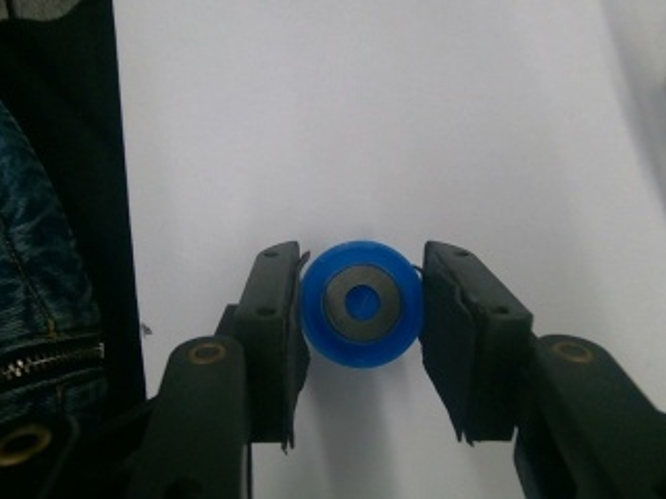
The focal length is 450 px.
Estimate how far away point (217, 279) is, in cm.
12.5
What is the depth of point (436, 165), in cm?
13.1
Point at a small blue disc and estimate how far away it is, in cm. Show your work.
Pixel: (361, 285)
Endpoints: (361, 242), (361, 366)
Size in the image = 366 − 242 = 124 px
True size ≈ 2.5 cm
Depth = focal length × true size / size in the image = 450 × 2.5 / 124 = 9.1 cm
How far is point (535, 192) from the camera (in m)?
0.130
